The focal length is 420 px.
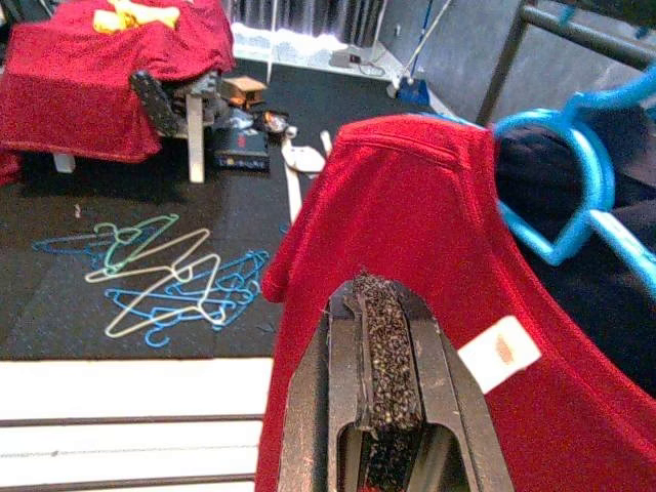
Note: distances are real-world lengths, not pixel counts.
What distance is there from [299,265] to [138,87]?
92.1 cm

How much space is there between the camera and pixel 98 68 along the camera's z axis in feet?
3.774

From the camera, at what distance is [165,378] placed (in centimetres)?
91.9

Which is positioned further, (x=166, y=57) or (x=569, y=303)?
(x=166, y=57)

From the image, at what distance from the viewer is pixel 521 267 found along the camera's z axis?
0.193 metres

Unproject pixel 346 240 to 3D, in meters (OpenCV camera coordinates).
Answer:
(0.015, 0.000, 0.326)

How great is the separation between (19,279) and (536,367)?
121.9 centimetres

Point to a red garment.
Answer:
(431, 267)

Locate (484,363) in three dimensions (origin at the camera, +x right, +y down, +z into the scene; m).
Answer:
(0.078, 0.061, 0.209)

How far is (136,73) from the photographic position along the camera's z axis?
1044 mm

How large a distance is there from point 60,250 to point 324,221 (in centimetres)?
108.4

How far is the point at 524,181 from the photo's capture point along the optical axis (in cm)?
21.6

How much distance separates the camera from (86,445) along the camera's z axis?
0.803m

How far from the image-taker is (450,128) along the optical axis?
0.237 metres

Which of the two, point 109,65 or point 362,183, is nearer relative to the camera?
point 362,183

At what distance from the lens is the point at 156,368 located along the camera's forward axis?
93.4 cm

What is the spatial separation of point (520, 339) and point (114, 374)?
3.077 feet

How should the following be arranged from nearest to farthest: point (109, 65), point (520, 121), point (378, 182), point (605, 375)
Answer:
point (605, 375) → point (520, 121) → point (378, 182) → point (109, 65)
